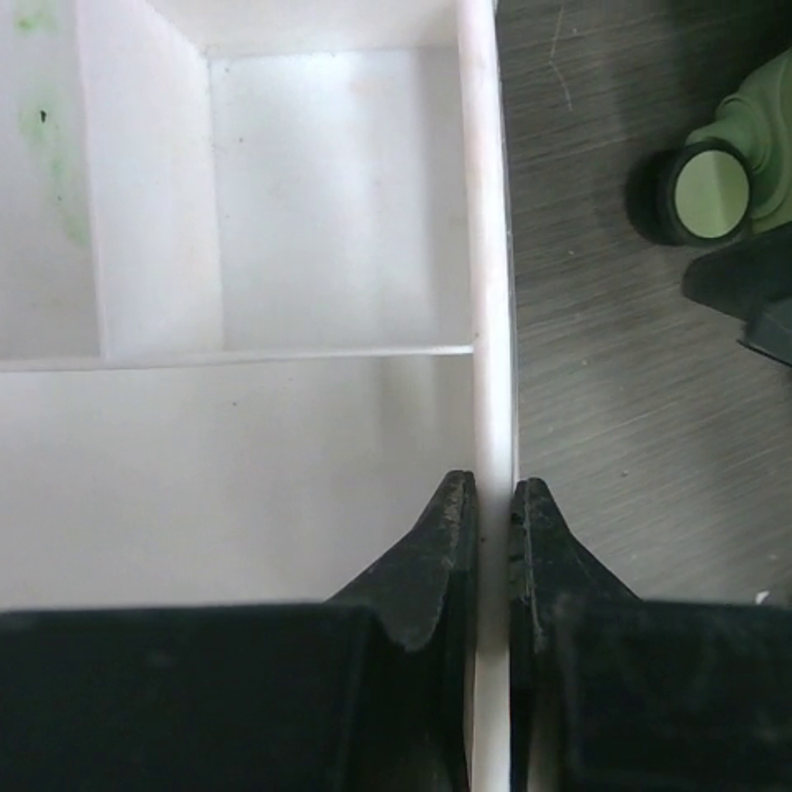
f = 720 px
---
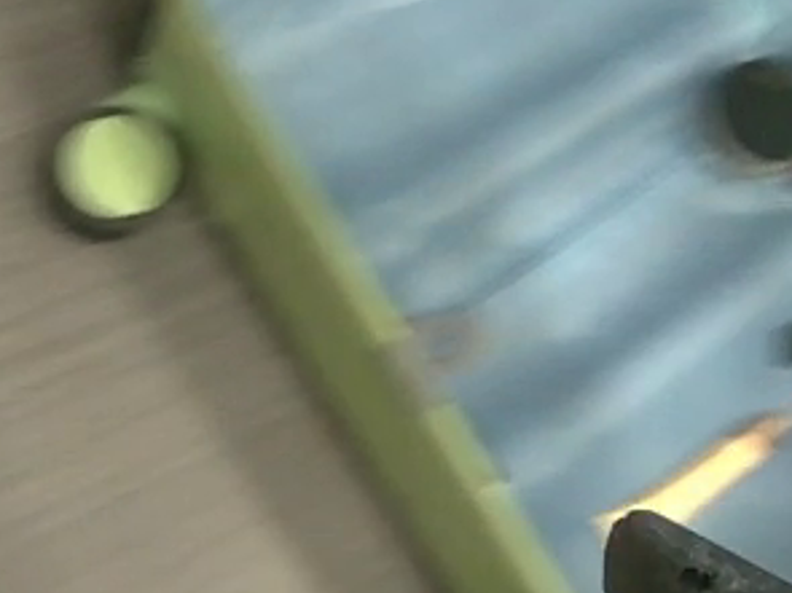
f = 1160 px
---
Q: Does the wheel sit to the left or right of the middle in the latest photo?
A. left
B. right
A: A. left
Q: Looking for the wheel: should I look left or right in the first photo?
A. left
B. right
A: B. right
